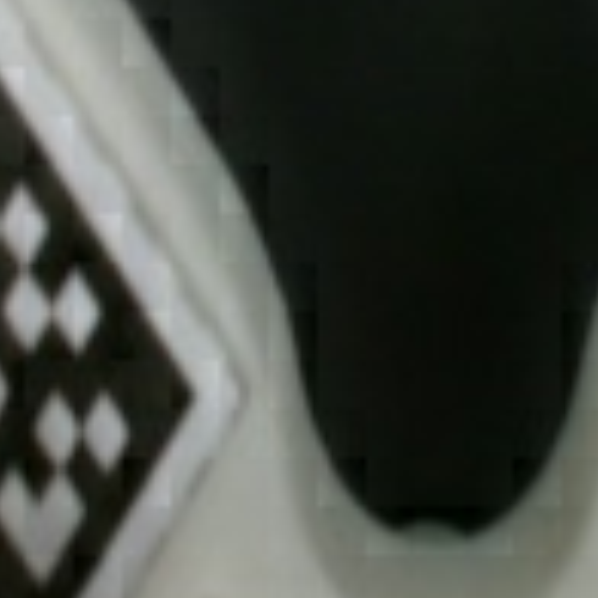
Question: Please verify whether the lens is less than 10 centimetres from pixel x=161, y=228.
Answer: Yes

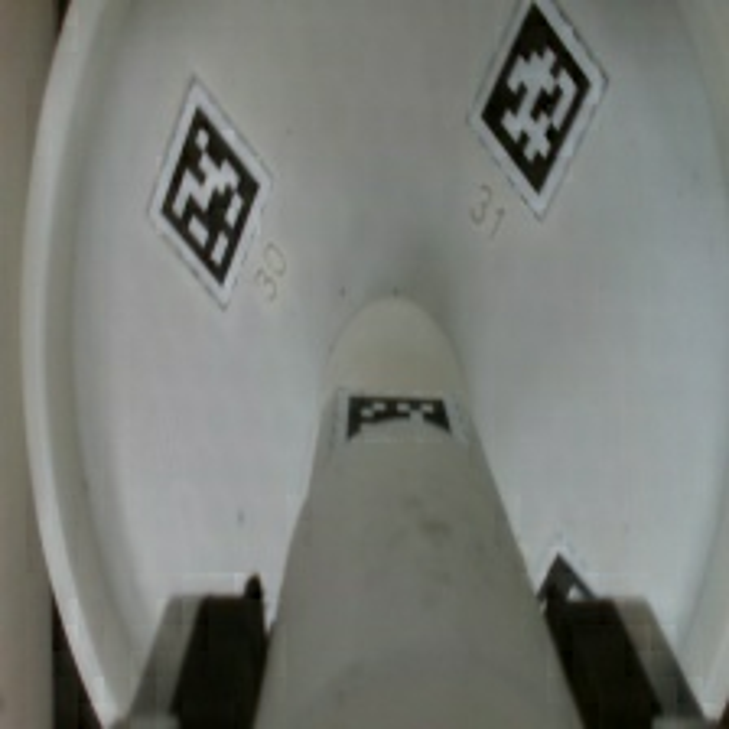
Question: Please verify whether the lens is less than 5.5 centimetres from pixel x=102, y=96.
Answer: No

